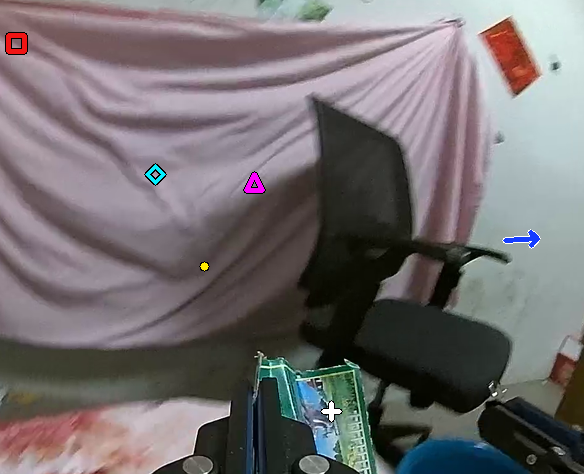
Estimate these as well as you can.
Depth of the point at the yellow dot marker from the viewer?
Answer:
106.9 centimeters.
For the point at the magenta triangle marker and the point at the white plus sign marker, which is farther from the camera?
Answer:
The point at the magenta triangle marker.
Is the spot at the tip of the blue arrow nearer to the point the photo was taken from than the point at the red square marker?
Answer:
No.
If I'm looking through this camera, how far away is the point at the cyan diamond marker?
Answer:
100.5 centimeters.
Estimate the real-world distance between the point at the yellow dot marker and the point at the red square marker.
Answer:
91.1 centimeters.
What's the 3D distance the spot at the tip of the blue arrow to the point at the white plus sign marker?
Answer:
191.6 centimeters.
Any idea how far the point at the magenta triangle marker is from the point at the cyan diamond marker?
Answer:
28.2 centimeters.
